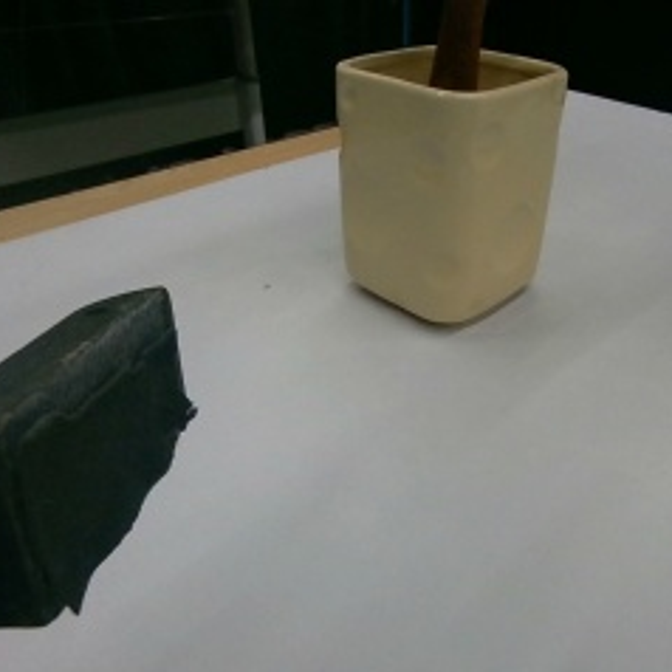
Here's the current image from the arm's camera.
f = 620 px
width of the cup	97 millimetres.
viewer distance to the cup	248 millimetres.
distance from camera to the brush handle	247 millimetres.
